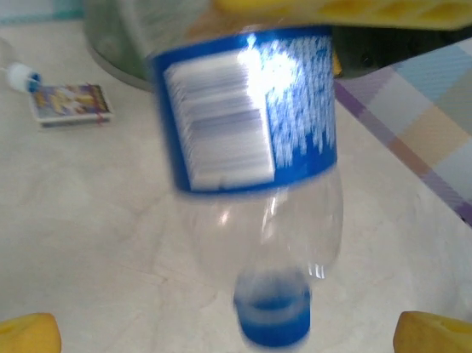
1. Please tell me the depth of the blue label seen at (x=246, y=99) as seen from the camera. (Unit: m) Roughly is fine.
That's 0.08 m.
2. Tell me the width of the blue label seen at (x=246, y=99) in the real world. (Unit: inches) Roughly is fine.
roughly 2 in
